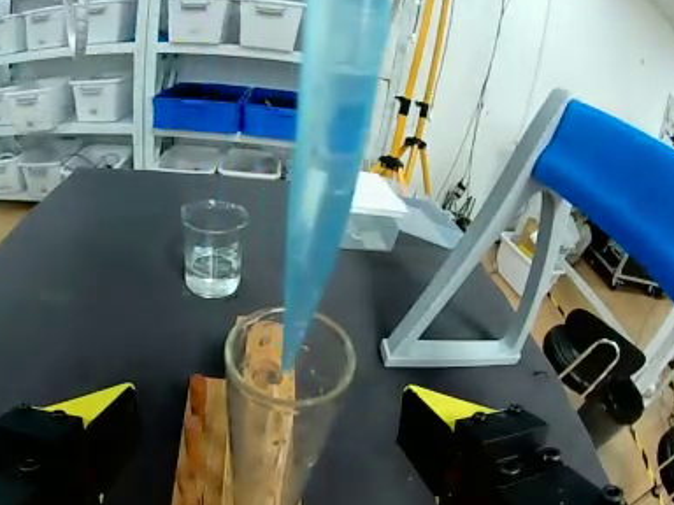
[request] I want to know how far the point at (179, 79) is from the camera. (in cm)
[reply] Roughly 190.6 cm
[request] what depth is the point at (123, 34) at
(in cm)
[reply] Roughly 135.3 cm
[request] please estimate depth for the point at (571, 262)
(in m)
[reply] Roughly 2.566 m
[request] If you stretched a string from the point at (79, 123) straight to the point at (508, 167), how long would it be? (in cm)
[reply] Roughly 194.8 cm
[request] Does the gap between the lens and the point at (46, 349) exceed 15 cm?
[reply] Yes
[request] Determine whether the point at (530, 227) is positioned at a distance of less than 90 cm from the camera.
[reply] No
